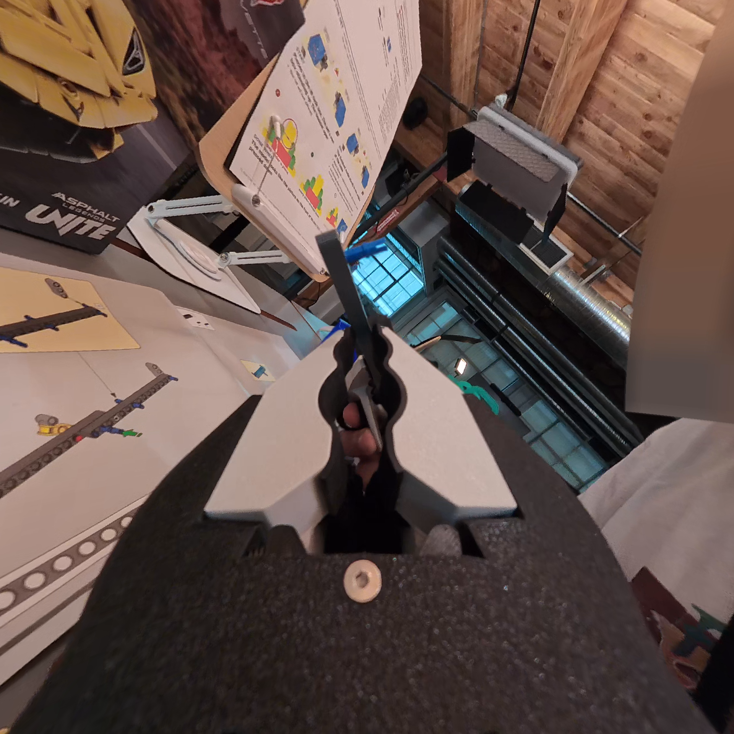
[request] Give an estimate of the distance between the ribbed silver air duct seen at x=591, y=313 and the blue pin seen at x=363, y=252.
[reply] Looks like 4.062m.
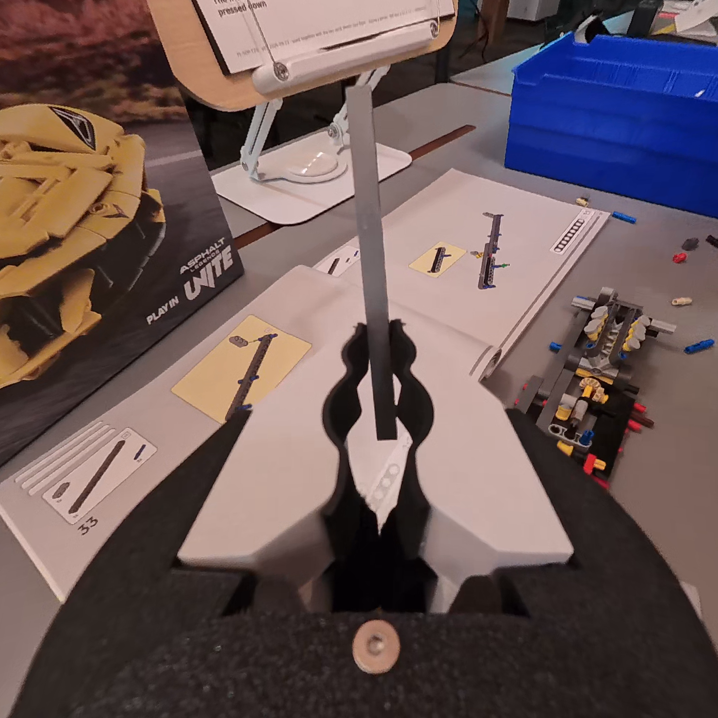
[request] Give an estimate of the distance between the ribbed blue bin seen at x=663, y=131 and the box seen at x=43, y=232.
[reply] Looks like 0.517m.
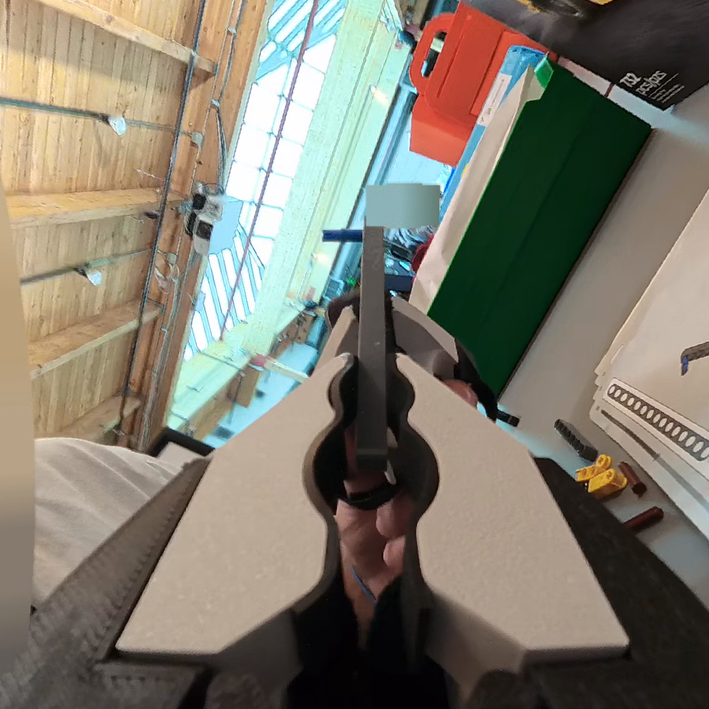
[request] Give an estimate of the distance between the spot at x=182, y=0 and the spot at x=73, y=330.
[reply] Looks like 2.966m.
